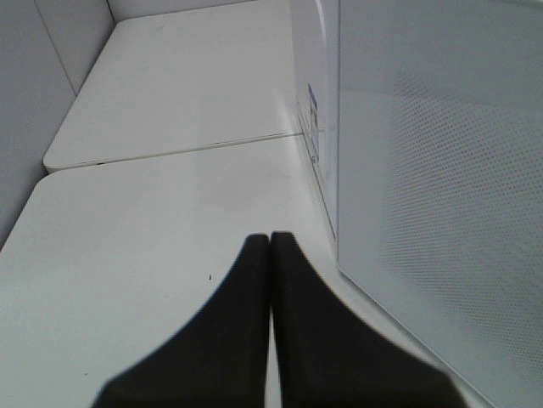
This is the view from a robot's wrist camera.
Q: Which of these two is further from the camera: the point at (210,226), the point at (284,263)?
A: The point at (210,226).
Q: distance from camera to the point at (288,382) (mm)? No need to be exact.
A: Approx. 73 mm.
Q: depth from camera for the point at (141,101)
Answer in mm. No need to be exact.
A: Approx. 688 mm.
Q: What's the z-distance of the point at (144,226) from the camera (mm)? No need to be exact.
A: Approx. 452 mm.
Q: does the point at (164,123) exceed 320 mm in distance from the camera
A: Yep.
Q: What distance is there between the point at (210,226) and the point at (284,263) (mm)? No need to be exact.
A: Approx. 349 mm.
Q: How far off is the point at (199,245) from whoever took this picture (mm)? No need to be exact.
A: Approx. 420 mm.
